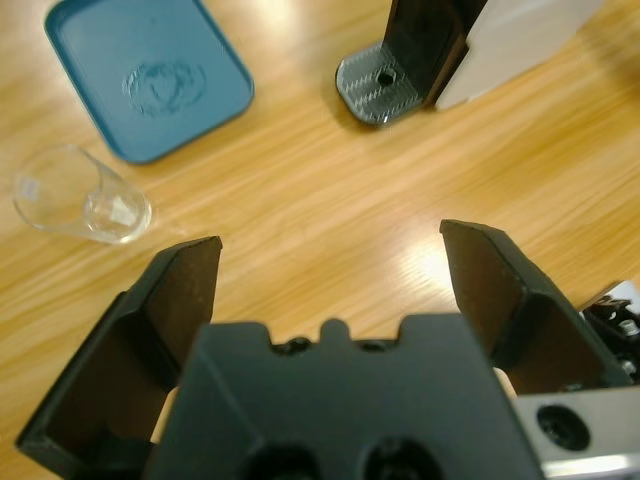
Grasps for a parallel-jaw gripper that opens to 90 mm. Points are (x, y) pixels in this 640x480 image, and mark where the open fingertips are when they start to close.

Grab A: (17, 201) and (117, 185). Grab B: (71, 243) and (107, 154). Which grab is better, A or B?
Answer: B

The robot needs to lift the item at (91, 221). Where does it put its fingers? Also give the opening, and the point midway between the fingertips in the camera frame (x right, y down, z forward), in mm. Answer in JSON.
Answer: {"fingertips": [[46, 240], [86, 147]], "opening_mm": 90, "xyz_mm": [-230, -58, 260]}

